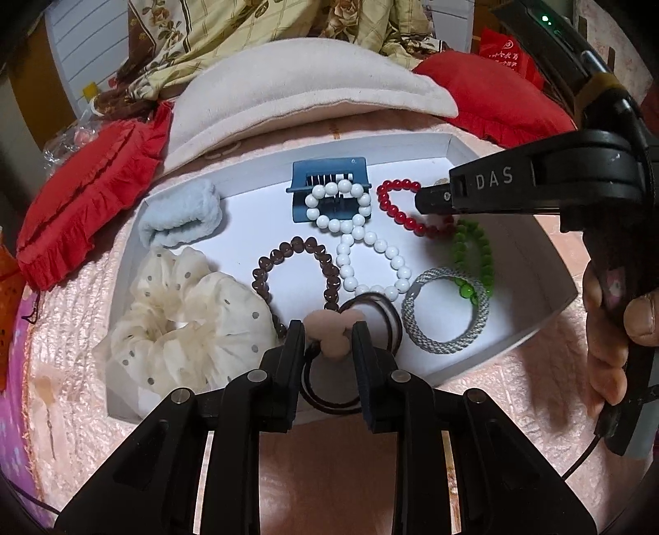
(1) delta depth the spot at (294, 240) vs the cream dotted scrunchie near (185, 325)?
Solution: The spot at (294, 240) is 50 millimetres farther back.
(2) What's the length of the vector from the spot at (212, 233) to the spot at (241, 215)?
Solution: I get 31 millimetres.
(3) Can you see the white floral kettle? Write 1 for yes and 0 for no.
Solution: 0
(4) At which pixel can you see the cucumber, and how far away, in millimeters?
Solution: I'd need a view that shows the cucumber, and this one doesn't.
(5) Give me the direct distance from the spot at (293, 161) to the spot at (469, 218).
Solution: That's roughly 169 millimetres.
